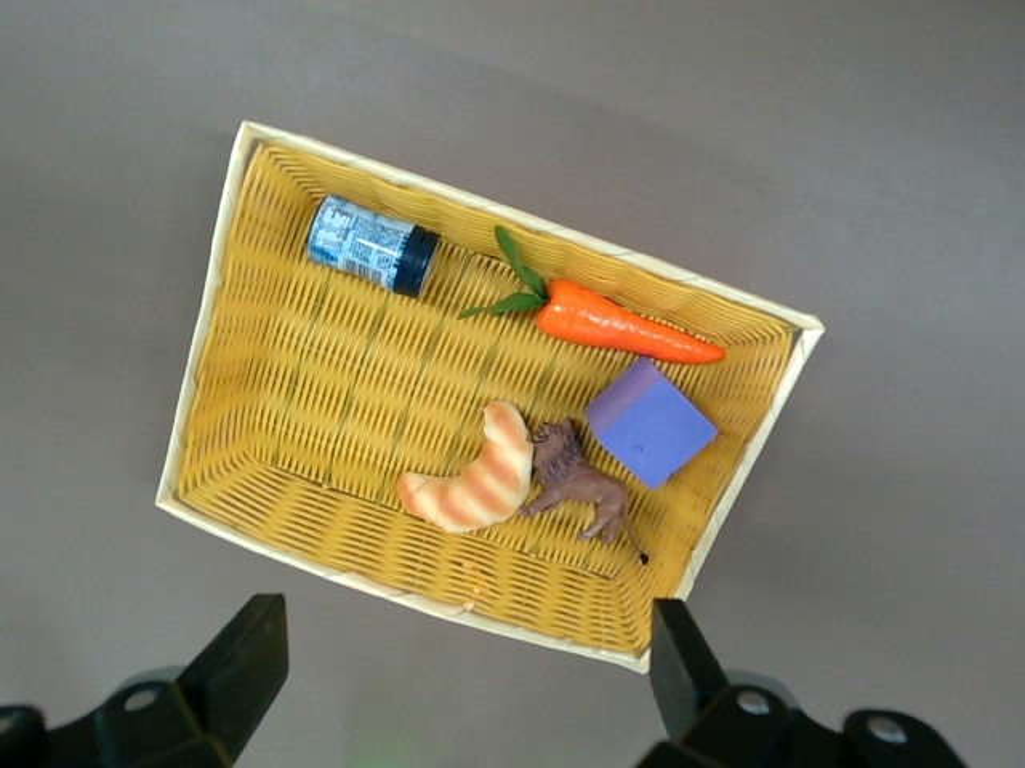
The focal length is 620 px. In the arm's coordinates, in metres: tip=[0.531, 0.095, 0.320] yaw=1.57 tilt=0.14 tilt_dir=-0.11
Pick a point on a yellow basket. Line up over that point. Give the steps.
Yellow basket: pixel (329, 384)
Where the gripper would land: (504, 360)
Offset right in the picture ≈ -0.135 m
Offset up in the picture ≈ -0.017 m
Picture right, in the arm's axes = (cos(yaw), sin(yaw)) = (cos(1.57), sin(1.57)) = (0.001, 1.000)
Picture up, in the arm's axes = (-sin(yaw), cos(yaw)) = (-1.000, 0.001)
Move = offset right * picture right + offset up * picture up = -0.135 * (0.001, 1.000) + (-0.017) * (-1.000, 0.001) = (0.017, -0.135) m
Goal = tip + move = (0.531, 0.095) + (0.017, -0.135) = (0.548, -0.040) m
Length of the move = sqrt(0.017^2 + (-0.135)^2) = 0.136 m
Lined up already (within 0.02 m)? 0.136 >= 0.02, so no
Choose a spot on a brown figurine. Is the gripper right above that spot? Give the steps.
Brown figurine: pixel (564, 472)
Where the gripper would land: (504, 360)
Offset right in the picture ≈ 0.044 m
Offset up in the picture ≈ -0.081 m
Picture right, in the arm's axes = (cos(yaw), sin(yaw)) = (cos(1.57), sin(1.57)) = (0.001, 1.000)
Picture up, in the arm's axes = (-sin(yaw), cos(yaw)) = (-1.000, 0.001)
Move = offset right * picture right + offset up * picture up = 0.044 * (0.001, 1.000) + (-0.081) * (-1.000, 0.001) = (0.081, 0.044) m
Goal = tip + move = (0.531, 0.095) + (0.081, 0.044) = (0.612, 0.139) m
Length of the move = sqrt(0.081^2 + 0.044^2) = 0.092 m
Lined up (within 0.02 m)? 0.092 >= 0.02, so no
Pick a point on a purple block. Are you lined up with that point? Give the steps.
Purple block: pixel (643, 416)
Where the gripper would land: (504, 360)
Offset right in the picture ≈ 0.095 m
Offset up in the picture ≈ -0.028 m
Picture right, in the arm's axes = (cos(yaw), sin(yaw)) = (cos(1.57), sin(1.57)) = (0.001, 1.000)
Picture up, in the arm's axes = (-sin(yaw), cos(yaw)) = (-1.000, 0.001)
Move = offset right * picture right + offset up * picture up = 0.095 * (0.001, 1.000) + (-0.028) * (-1.000, 0.001) = (0.028, 0.095) m
Goal = tip + move = (0.531, 0.095) + (0.028, 0.095) = (0.559, 0.190) m
Length of the move = sqrt(0.028^2 + 0.095^2) = 0.099 m
Lined up (within 0.02 m)? 0.099 >= 0.02, so no
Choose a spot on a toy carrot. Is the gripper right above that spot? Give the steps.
Toy carrot: pixel (578, 316)
Where the gripper would land: (504, 360)
Offset right in the picture ≈ 0.054 m
Offset up in the picture ≈ 0.038 m
Picture right, in the arm's axes = (cos(yaw), sin(yaw)) = (cos(1.57), sin(1.57)) = (0.001, 1.000)
Picture up, in the arm's axes = (-sin(yaw), cos(yaw)) = (-1.000, 0.001)
Move = offset right * picture right + offset up * picture up = 0.054 * (0.001, 1.000) + 0.038 * (-1.000, 0.001) = (-0.038, 0.054) m
Goal = tip + move = (0.531, 0.095) + (-0.038, 0.054) = (0.493, 0.149) m
Length of the move = sqrt((-0.038)^2 + 0.054^2) = 0.066 m
Lined up (within 0.02 m)? 0.066 >= 0.02, so no
